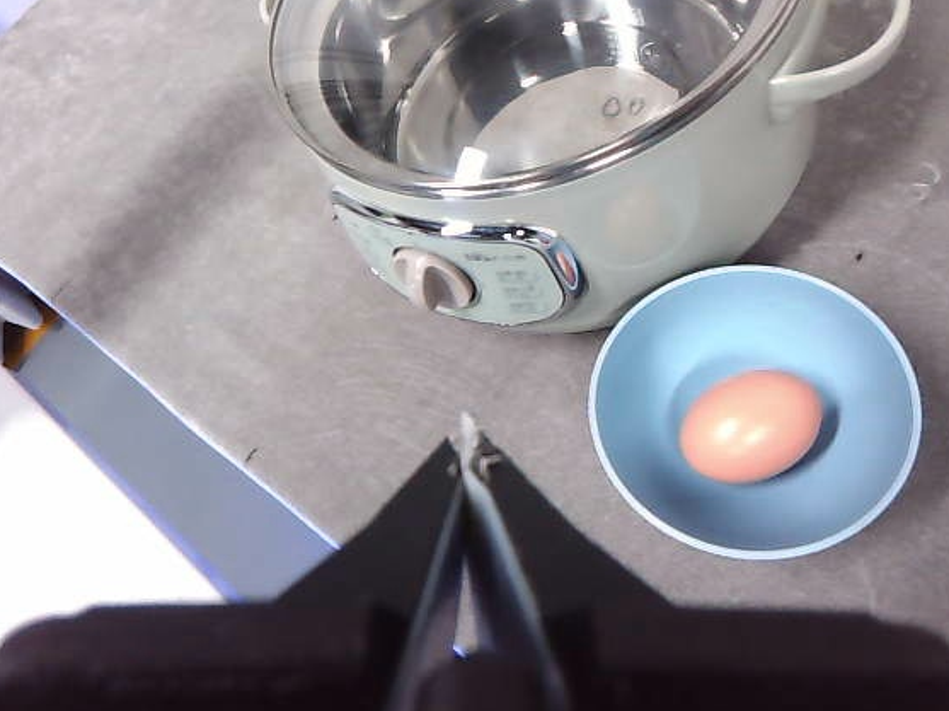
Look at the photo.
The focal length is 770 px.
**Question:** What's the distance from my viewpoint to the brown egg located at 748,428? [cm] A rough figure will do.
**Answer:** 31 cm

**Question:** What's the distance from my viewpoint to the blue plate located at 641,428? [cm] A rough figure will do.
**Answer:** 34 cm

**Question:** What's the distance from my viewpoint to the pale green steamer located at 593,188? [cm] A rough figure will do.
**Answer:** 29 cm

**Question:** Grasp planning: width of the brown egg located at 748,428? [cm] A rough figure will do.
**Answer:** 4 cm

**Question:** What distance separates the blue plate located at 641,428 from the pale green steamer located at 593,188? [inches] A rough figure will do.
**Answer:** 5 in

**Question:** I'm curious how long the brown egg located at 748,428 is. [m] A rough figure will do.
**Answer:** 0.06 m

